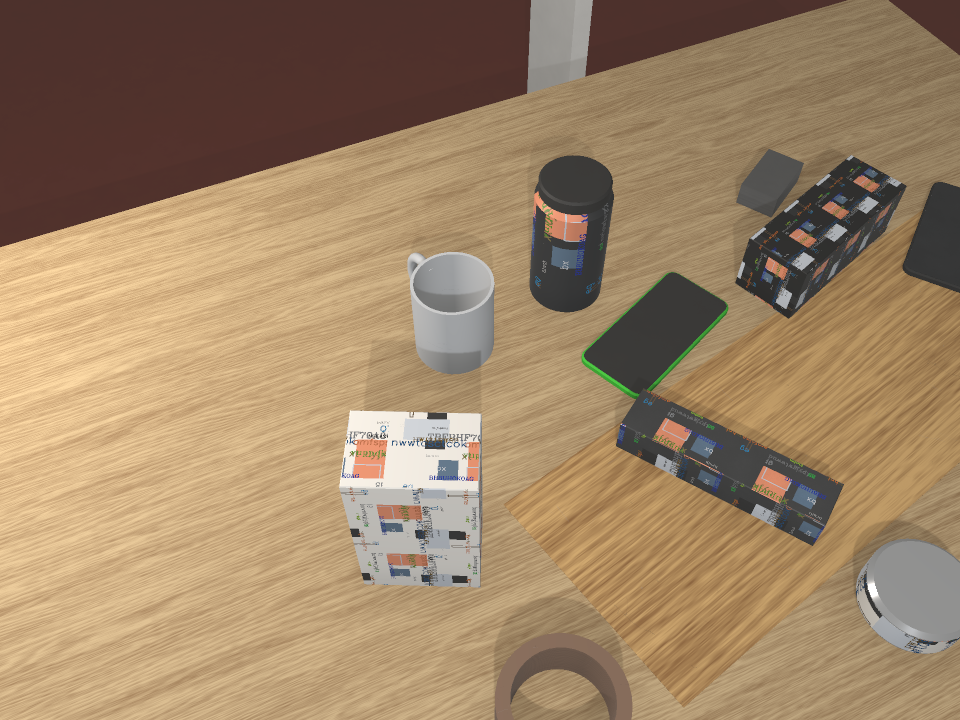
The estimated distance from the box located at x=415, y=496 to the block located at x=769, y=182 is 59 cm.
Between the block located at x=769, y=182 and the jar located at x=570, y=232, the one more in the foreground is the jar.
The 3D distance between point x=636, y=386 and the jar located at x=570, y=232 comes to 16 cm.
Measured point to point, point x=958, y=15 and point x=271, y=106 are 204 cm apart.
